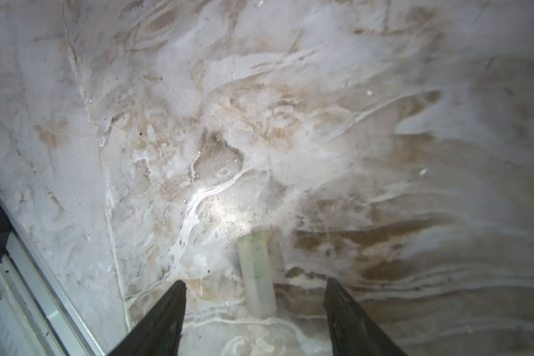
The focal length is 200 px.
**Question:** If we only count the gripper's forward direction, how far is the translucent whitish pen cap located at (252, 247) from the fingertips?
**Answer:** Around 2.3 cm forward.

